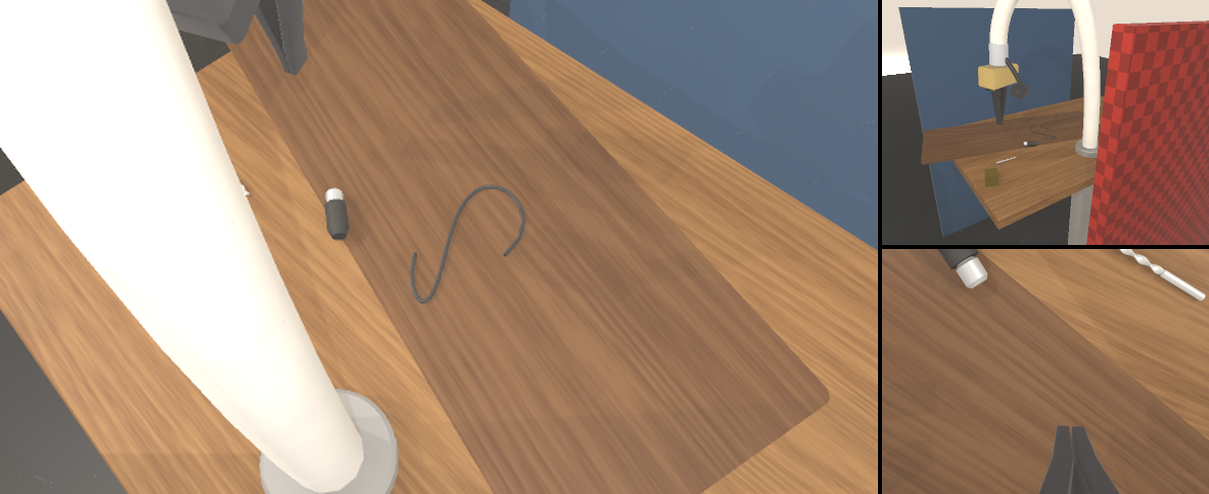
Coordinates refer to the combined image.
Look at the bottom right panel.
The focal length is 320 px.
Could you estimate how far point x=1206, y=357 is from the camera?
7.8 inches
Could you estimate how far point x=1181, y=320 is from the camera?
7.5 inches
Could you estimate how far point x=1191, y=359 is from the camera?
7.8 inches
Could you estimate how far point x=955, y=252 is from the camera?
6.4 inches
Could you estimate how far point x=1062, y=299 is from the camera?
7.4 inches
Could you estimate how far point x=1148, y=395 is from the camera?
8.2 inches
